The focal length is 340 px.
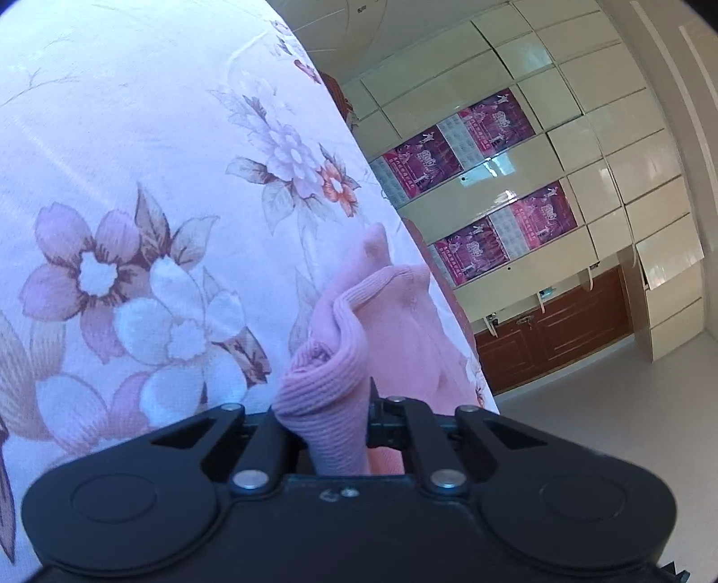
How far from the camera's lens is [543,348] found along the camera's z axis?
2.955 m

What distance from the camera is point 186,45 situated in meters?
0.152

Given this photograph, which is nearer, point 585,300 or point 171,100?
point 171,100

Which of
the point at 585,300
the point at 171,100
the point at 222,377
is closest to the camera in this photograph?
the point at 222,377

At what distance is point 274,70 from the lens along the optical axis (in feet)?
0.842

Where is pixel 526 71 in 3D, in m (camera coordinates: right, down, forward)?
(1.208, -1.609, 1.648)

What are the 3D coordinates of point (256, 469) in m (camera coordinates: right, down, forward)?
(-0.020, 0.034, 0.062)

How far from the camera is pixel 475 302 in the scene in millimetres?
2507

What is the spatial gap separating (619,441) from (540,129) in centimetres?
247.4

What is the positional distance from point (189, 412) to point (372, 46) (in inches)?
84.24

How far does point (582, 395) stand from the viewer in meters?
2.590

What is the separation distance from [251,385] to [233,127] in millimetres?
150

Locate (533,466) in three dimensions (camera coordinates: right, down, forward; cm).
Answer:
(3.9, 3.5, 5.8)

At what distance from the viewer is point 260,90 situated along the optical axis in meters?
0.221

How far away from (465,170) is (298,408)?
2.389 metres

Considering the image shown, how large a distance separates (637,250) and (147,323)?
3.030 meters

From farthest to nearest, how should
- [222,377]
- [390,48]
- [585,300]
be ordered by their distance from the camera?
[585,300] → [390,48] → [222,377]

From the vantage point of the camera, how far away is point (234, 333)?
0.119 meters

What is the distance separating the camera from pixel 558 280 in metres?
2.244

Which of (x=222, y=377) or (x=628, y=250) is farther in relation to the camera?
(x=628, y=250)

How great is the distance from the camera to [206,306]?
11.2 centimetres
